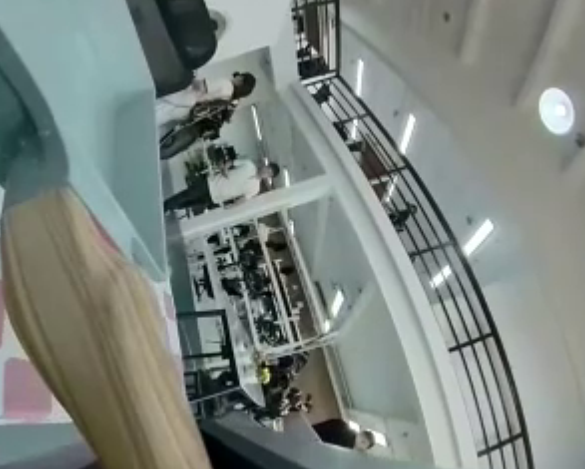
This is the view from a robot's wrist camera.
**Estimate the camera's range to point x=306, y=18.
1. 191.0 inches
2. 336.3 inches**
1

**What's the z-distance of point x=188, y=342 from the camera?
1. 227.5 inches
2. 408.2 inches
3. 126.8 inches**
3

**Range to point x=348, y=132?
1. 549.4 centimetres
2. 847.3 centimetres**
1

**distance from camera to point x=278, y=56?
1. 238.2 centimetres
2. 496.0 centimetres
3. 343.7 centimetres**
2

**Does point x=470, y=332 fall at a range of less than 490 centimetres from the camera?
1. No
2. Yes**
2

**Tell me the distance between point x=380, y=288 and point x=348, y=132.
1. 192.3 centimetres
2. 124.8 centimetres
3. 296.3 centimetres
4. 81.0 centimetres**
3

